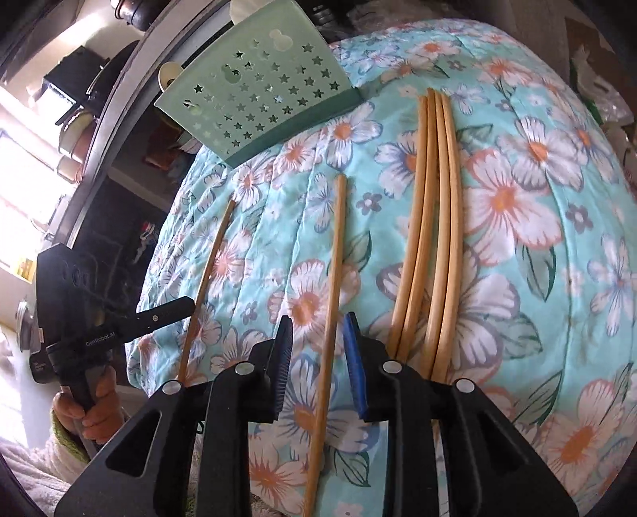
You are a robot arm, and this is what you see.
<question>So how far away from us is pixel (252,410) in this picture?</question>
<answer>Approximately 66mm</answer>
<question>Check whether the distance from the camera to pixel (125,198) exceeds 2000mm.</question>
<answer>No</answer>
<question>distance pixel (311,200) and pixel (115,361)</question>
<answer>Approximately 1547mm</answer>
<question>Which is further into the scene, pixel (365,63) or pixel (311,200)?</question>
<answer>Pixel (365,63)</answer>
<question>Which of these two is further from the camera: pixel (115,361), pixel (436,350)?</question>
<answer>Pixel (115,361)</answer>
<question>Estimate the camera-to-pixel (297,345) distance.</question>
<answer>Approximately 147mm</answer>
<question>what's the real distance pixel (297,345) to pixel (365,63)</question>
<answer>Approximately 330mm</answer>
